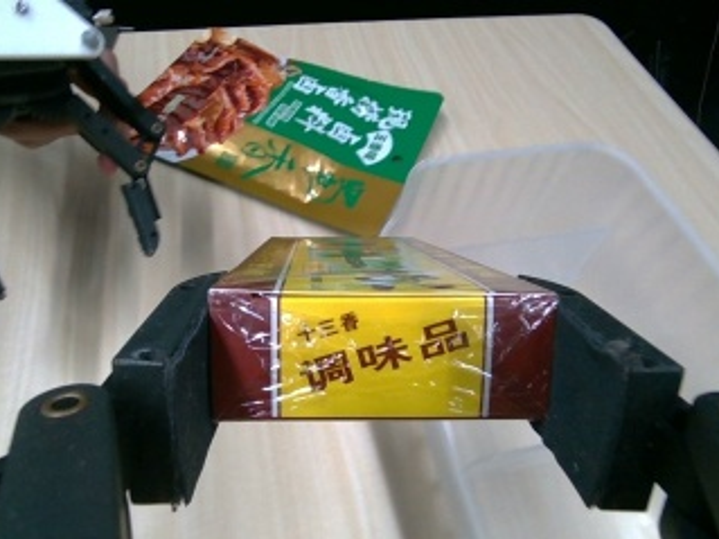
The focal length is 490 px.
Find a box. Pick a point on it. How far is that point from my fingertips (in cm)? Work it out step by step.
Where the fingertips would meet: at (360, 299), depth ≈ 11.2 cm
Box: at (373, 330), depth ≈ 8.0 cm
Forward = object depth - fingertip depth = 8.0 - 11.2 = -3.2 cm
Right of the fingertips ≈ -0.1 cm
Down from the fingertips ≈ 0.3 cm
Straight-line distance = √(forward² + right² + down²) = √((-3.2)² + (-0.1)² + 0.3²) = 3.2 cm
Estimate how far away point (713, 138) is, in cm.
122.9
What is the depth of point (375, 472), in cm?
25.7
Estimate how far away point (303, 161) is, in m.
0.366
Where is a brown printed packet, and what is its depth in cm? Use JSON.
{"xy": [303, 134], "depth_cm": 37.8}
